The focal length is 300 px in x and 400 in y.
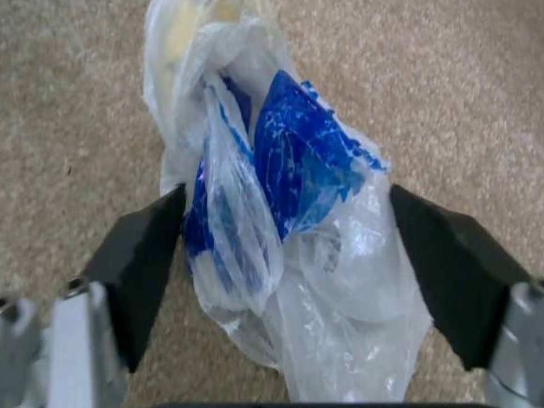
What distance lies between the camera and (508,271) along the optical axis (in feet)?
0.275

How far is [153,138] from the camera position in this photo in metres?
0.147

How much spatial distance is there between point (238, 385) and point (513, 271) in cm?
10.3

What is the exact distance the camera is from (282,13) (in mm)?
191

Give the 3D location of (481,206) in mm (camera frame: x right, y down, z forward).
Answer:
(127, 1, 186)

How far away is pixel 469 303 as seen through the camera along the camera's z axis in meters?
0.090

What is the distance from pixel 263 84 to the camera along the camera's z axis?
12.7 cm

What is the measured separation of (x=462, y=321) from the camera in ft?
0.303

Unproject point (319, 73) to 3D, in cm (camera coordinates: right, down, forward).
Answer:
(2.8, -5.9, 18.4)

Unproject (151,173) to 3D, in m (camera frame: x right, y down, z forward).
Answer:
(-0.056, -0.011, 0.139)

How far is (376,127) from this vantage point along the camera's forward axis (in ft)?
0.600

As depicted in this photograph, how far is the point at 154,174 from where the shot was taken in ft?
0.458

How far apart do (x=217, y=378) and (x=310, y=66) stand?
0.139m

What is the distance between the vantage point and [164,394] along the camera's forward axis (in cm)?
12.0

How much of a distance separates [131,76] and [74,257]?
0.073 meters
